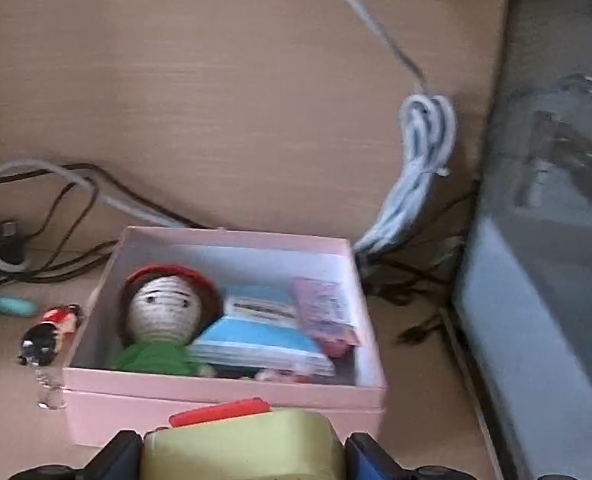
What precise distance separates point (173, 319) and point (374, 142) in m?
0.249

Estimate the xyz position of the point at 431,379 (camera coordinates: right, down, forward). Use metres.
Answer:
(0.113, 0.113, 0.450)

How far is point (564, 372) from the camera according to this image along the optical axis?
29.2cm

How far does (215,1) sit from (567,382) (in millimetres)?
398

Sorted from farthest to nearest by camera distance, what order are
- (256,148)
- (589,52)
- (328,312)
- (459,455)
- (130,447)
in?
(256,148), (328,312), (459,455), (589,52), (130,447)

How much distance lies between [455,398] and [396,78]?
27.8 cm

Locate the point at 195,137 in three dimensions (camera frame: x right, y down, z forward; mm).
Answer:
(-91, -96, 514)

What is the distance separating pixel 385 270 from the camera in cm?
54.6

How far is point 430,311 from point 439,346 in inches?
2.09

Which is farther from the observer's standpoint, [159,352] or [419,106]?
[419,106]

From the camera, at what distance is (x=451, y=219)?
522mm

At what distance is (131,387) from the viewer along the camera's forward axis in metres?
0.323

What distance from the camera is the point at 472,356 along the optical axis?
426 mm

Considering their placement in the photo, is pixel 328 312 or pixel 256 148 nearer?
pixel 328 312

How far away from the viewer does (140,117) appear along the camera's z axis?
0.504m

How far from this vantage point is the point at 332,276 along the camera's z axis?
51.2 cm

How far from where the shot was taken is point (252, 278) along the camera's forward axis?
1.670ft

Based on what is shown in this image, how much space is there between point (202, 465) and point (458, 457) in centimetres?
31.1

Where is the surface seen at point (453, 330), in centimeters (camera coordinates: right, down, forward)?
(13.7, 7.5, 47.2)

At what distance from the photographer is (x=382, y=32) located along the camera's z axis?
40.4 centimetres

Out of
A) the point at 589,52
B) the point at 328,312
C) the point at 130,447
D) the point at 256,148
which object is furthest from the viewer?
the point at 256,148

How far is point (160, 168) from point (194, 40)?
12.8cm
